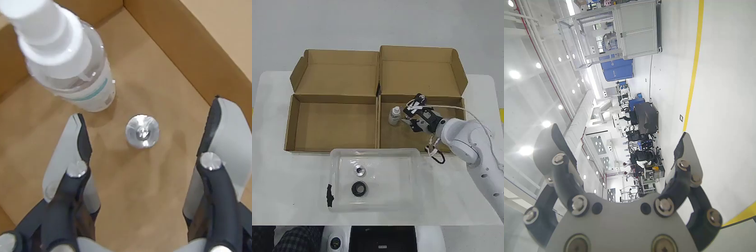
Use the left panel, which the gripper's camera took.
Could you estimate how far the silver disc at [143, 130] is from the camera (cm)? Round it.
~20 cm.
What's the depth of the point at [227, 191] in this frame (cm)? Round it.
~7 cm.
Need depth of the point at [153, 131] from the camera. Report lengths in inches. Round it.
~8 in.
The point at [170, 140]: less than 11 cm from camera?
No.
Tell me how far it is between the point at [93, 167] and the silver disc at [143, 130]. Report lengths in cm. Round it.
~5 cm.
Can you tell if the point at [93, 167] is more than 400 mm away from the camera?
No.
